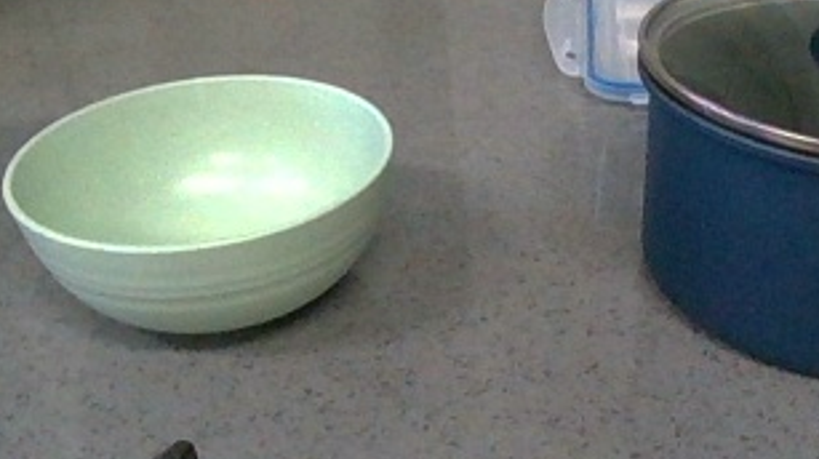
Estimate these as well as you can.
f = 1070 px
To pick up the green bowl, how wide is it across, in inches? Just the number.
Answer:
4.8
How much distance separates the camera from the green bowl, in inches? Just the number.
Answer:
16.9
